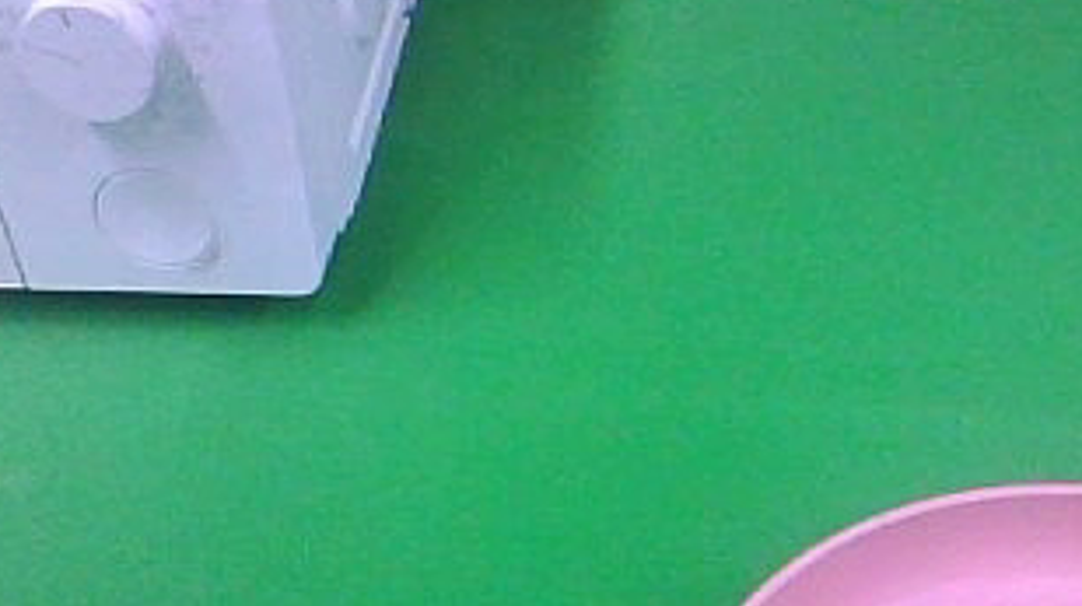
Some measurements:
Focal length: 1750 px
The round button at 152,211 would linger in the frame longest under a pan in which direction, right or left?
Left.
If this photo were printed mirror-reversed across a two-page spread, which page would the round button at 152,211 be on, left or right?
Right.
